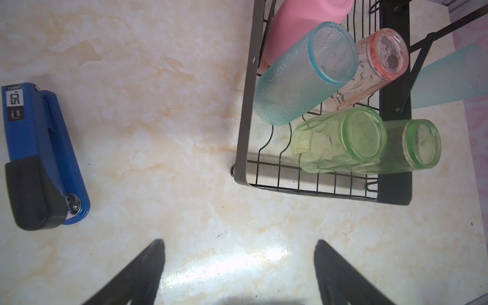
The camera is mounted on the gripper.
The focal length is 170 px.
[request] open gripper how much for the frosted blue cup @ [317, 65]? A rough figure will do.
[reply] 6 centimetres.
[request] Say how far the frosted blue cup @ [317, 65] is from the dish rack @ [265, 167]. A rough figure will do.
[reply] 16 centimetres.
[request] What is the distance between the camera and the blue stapler @ [48, 196]? A rough figure will do.
[reply] 16 centimetres.
